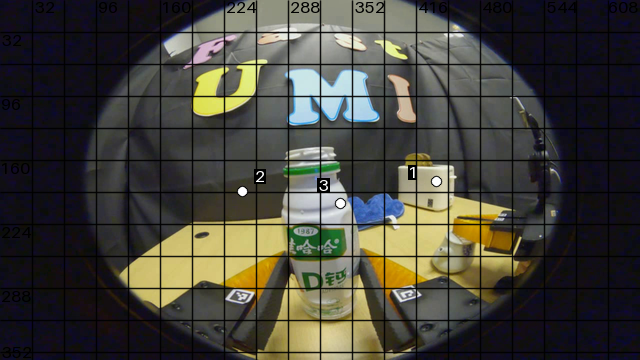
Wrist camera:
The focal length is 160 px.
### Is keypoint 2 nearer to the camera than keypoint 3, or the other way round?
keypoint 3

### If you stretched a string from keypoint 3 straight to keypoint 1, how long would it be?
50.4 cm

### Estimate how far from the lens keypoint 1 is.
43.2 cm

